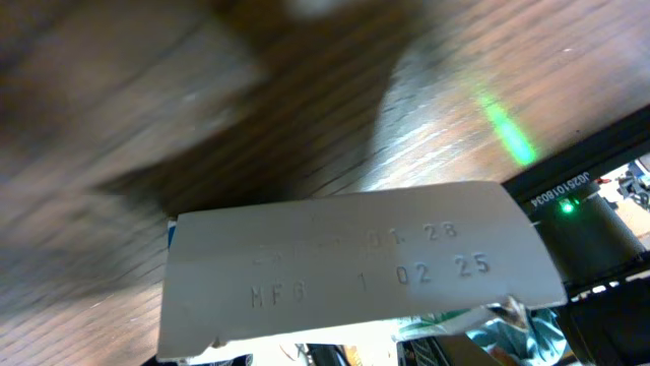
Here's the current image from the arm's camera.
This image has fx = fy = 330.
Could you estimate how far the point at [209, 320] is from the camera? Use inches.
2.5 inches
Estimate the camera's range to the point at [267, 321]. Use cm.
6.4 centimetres
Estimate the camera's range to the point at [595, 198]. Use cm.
24.4 centimetres
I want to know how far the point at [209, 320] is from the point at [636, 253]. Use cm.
30.3 centimetres
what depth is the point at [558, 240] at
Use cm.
26.2 centimetres
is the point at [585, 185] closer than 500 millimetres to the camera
Yes
